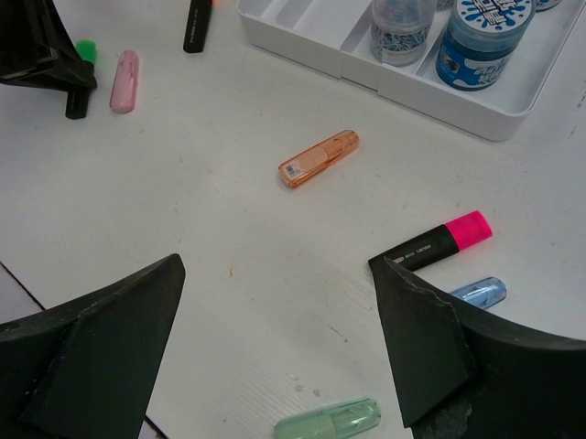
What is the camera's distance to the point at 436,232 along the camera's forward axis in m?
0.305

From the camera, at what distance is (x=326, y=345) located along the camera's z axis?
304mm

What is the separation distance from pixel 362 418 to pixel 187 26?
0.457 meters

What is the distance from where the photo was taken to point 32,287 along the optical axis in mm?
364

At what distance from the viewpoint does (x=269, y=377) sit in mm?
303

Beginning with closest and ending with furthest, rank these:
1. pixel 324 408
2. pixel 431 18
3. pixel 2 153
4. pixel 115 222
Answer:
pixel 324 408
pixel 431 18
pixel 115 222
pixel 2 153

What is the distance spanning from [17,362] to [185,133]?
0.364 metres

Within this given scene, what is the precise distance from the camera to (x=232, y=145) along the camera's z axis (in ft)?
1.246

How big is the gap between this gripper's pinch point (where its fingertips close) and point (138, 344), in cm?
6.1

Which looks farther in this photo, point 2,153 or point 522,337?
point 2,153

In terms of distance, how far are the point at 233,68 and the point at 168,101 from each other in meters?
0.085

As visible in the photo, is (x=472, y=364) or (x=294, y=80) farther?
(x=294, y=80)

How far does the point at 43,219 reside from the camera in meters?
0.388

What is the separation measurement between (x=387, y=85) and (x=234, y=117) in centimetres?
16.3

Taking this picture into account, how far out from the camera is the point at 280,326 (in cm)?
31.5

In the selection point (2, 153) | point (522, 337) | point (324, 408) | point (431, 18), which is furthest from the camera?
point (2, 153)

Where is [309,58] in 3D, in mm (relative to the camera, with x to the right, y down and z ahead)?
(18, -179, 382)

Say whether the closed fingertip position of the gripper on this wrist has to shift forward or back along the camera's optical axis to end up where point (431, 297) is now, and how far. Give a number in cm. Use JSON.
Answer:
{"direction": "back", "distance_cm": 5.2}

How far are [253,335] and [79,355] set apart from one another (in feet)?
0.811

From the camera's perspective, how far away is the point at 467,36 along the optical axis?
30.0 centimetres

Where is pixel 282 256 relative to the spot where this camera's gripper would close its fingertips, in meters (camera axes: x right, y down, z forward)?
(-0.004, 0.013, 0.185)

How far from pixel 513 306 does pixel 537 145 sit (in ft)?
0.503

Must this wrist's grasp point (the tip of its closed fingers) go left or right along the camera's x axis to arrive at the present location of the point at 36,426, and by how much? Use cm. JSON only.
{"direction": "left", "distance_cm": 4.4}

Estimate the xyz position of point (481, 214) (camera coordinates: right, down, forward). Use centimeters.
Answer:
(16.0, -0.9, 30.4)

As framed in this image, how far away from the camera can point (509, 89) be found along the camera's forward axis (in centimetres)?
34.7

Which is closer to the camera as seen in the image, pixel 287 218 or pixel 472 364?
pixel 472 364

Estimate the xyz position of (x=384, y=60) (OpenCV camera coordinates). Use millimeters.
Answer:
(94, -171, 371)
